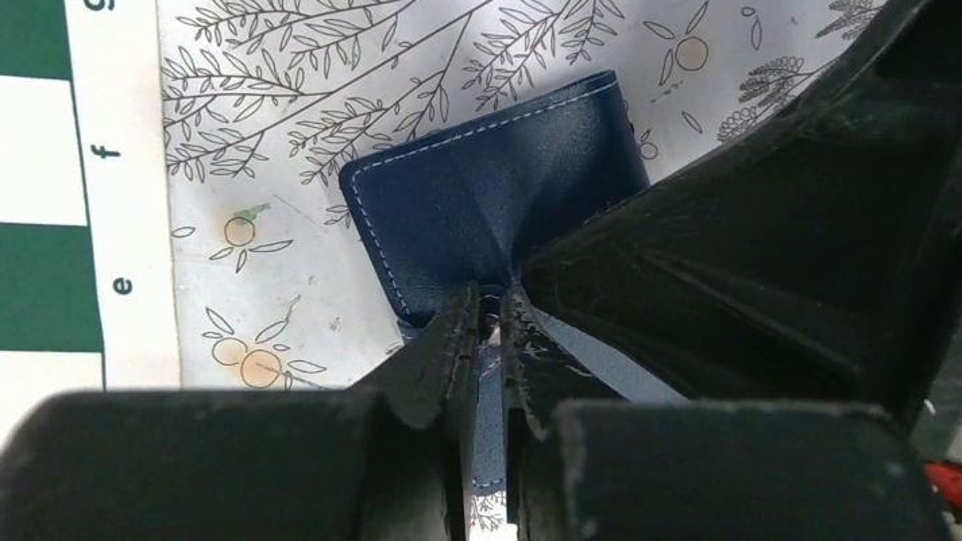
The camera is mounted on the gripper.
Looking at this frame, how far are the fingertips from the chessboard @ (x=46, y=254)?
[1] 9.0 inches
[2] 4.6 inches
2
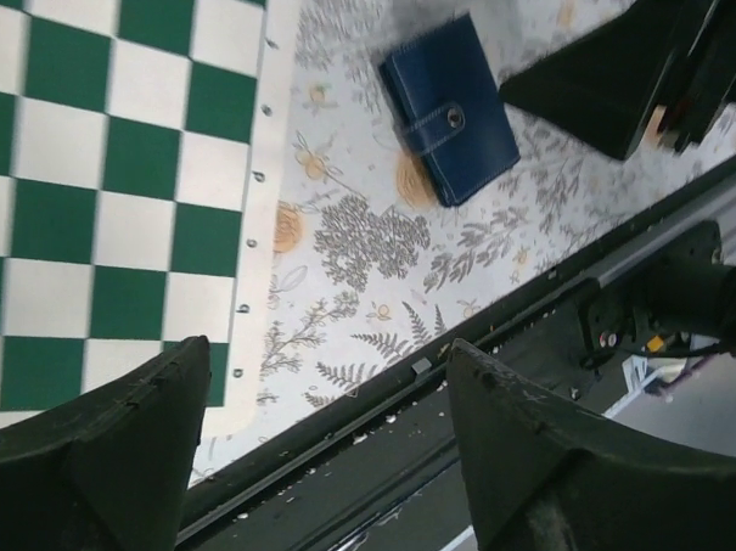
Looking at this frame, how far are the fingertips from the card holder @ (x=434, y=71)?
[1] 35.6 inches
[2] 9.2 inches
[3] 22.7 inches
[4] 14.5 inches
2
